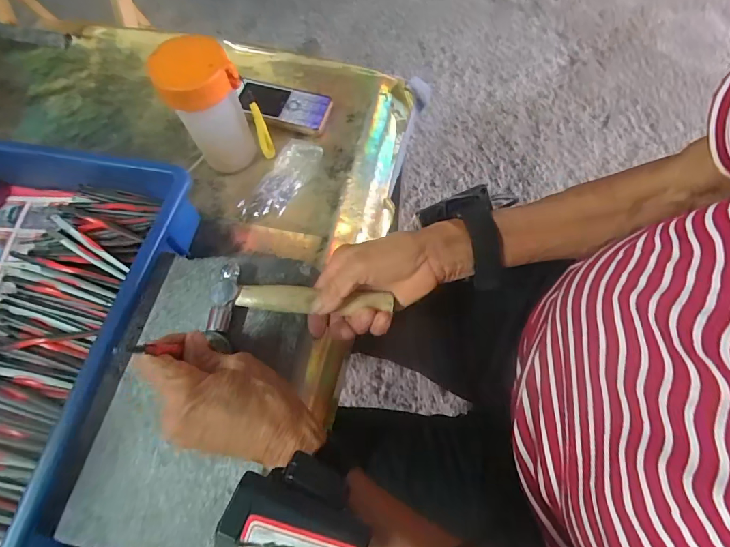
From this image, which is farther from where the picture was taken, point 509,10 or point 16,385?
point 509,10

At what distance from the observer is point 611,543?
0.220 meters

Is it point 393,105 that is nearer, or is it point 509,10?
point 393,105

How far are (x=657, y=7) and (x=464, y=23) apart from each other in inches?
25.70

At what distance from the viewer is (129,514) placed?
28.9 centimetres

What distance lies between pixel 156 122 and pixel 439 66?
3.490 ft

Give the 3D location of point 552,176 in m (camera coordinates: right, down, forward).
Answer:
(0.507, -0.262, 1.102)

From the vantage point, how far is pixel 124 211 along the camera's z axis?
414 mm

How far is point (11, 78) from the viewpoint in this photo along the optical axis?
536 millimetres

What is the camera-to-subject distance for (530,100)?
124.3 centimetres

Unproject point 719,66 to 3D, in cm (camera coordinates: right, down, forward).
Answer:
(105.6, -61.7, 121.8)

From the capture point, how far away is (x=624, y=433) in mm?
219

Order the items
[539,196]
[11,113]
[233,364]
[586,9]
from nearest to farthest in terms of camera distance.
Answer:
[233,364]
[11,113]
[539,196]
[586,9]

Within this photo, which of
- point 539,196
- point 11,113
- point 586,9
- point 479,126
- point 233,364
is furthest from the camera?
point 586,9

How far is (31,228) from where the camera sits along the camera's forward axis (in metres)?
0.448

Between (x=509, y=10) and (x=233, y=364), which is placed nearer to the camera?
(x=233, y=364)

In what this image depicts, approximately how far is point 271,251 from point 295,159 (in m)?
0.116

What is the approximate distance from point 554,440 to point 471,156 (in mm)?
1013

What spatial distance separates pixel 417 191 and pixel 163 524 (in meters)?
0.977

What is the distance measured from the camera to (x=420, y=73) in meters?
1.316

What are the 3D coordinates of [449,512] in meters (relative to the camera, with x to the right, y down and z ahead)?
(0.070, 0.199, 0.340)

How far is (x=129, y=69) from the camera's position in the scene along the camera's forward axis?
549 mm

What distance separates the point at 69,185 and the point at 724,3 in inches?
76.17
